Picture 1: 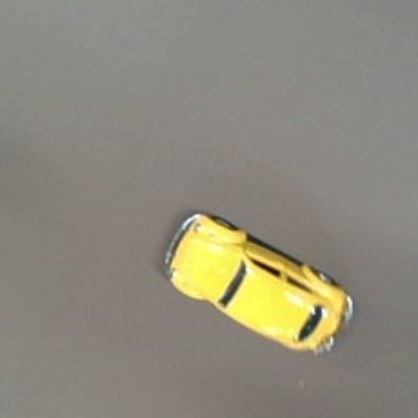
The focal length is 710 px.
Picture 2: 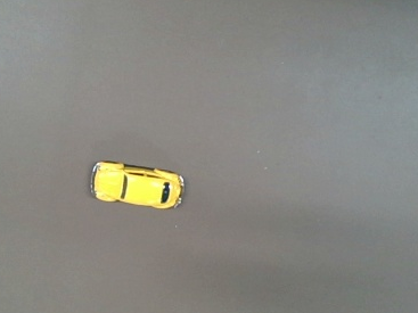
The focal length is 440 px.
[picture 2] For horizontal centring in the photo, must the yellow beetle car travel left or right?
Right
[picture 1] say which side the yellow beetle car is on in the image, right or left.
Right
